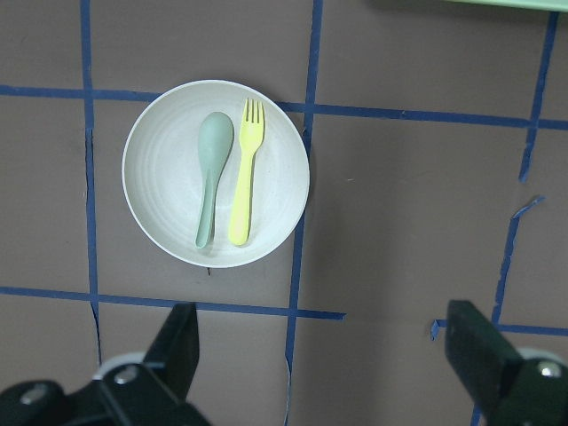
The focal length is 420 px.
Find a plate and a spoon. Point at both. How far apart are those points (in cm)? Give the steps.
Plate: pixel (161, 161), depth ≈ 44.9 cm
Spoon: pixel (216, 130), depth ≈ 43.6 cm
Gap in the image plane ≈ 6.9 cm
Depth gap = 44.9 - 43.6 = 1.3 cm
Total distance = √(gap in the image plane² + depth gap²) = √(6.9² + 1.3²) = 7.0 cm
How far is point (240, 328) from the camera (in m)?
0.497
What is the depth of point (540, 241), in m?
0.464
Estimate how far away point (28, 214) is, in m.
0.470
